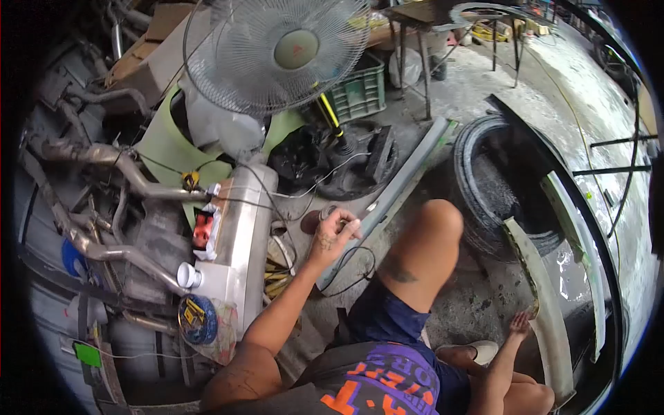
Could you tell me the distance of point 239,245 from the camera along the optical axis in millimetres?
726

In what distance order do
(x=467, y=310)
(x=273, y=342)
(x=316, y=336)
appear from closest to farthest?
(x=273, y=342) → (x=467, y=310) → (x=316, y=336)

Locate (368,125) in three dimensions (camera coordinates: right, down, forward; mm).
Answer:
(145, -436, 1090)

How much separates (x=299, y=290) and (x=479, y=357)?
0.69m

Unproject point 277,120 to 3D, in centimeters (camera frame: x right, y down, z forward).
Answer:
(-37.3, -49.8, 111.7)

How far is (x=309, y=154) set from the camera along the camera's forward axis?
3.118 ft

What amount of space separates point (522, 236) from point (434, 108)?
34.37 inches

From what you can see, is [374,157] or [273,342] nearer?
[273,342]

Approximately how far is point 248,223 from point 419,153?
2.556 ft

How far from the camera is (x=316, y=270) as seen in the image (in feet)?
1.30

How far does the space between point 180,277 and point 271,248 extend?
498mm

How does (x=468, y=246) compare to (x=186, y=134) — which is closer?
(x=468, y=246)

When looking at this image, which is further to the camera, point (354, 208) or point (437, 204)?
point (354, 208)

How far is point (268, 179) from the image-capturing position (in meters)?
0.89

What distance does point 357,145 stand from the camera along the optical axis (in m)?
1.00

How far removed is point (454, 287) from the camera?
2.276ft

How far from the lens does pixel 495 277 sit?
2.110ft

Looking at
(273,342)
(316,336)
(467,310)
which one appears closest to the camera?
(273,342)

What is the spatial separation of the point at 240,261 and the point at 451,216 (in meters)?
0.69

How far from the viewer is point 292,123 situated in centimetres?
114.8

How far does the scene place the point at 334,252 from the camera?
1.331 feet

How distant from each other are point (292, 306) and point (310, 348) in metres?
0.58

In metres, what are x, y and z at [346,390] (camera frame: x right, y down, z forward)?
(0.006, 0.234, 0.194)
